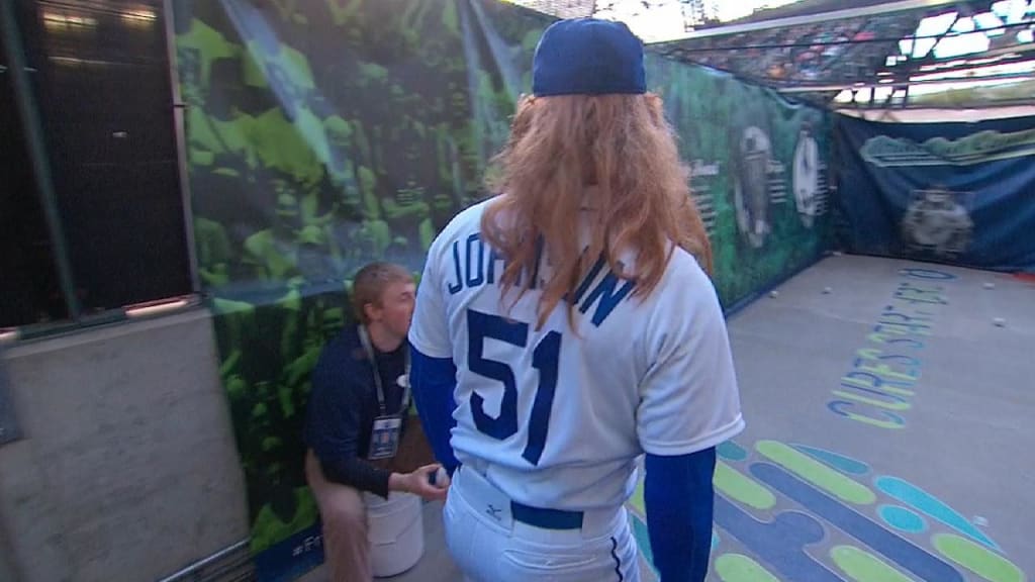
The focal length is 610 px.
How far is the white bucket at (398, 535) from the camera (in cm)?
217.6
